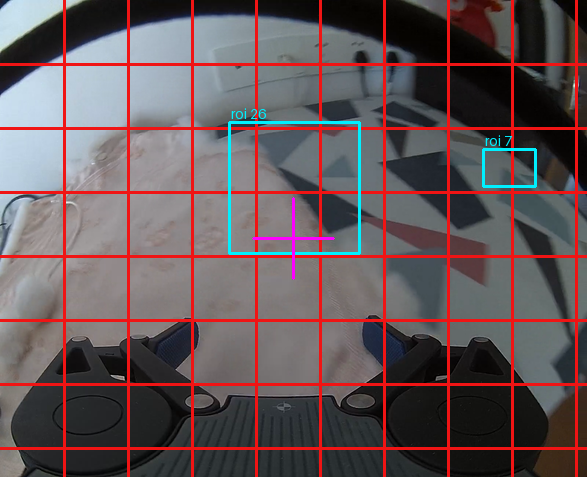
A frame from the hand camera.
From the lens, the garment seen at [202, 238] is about 25.6 cm away.
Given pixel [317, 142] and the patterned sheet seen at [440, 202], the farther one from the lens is pixel [317, 142].
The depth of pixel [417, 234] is 23.4 cm.
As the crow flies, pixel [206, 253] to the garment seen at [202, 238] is 1.9 cm.
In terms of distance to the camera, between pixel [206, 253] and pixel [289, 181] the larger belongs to pixel [289, 181].
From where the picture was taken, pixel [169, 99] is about 42.2 cm away.
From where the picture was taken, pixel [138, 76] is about 37.7 cm away.
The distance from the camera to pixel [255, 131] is 44.3 cm.
